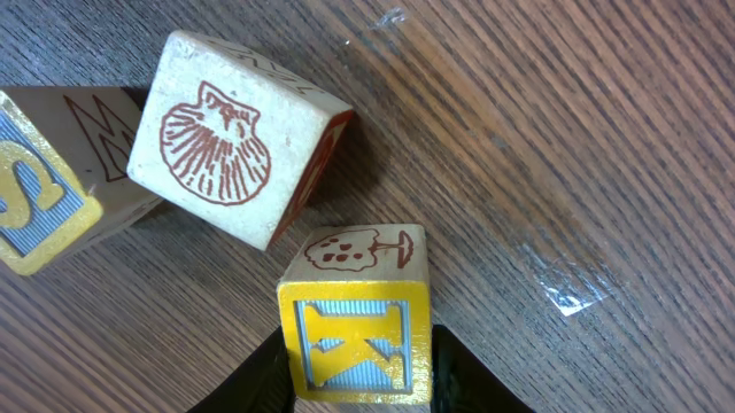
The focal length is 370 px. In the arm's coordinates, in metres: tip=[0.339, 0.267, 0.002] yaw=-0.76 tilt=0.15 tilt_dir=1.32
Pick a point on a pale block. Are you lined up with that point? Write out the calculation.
Pale block: pixel (353, 287)
Spot straight below the gripper: (363, 341)
Error right in the picture ≈ 0.000 m
Error up in the picture ≈ 0.025 m
Picture right, in the arm's axes = (cos(yaw), sin(yaw)) = (cos(-0.76), sin(-0.76)) = (0.725, -0.689)
Picture up, in the arm's axes = (-sin(yaw), cos(yaw)) = (0.689, 0.725)
Move = error right × picture right + error up × picture up = 0.000 × (0.725, -0.689) + 0.025 × (0.689, 0.725) = (0.017, 0.018) m
Goal = tip + move = (0.339, 0.267) + (0.017, 0.018) = (0.356, 0.285) m
Length of the move = √(0.017² + 0.018²) = 0.025 m
Lined up (within 0.02 m)? 0.025 ≥ 0.02, so no
